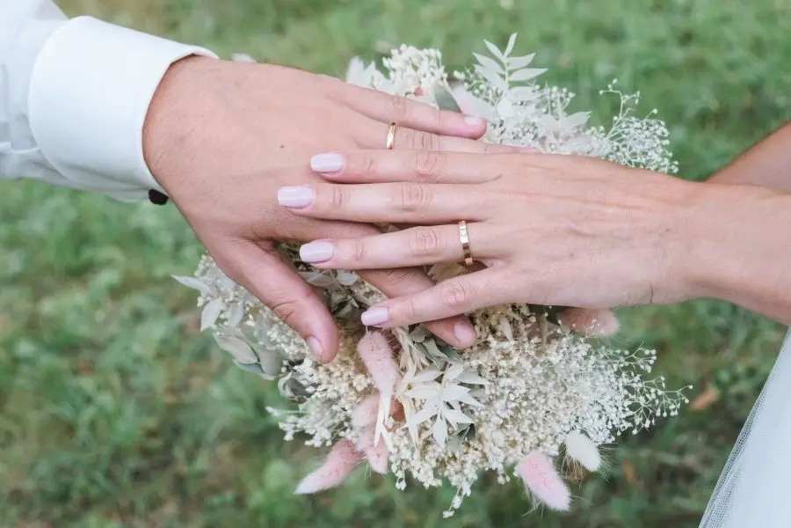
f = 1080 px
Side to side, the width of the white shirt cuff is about 8 centimeters.
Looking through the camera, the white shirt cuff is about 49 centimeters away.
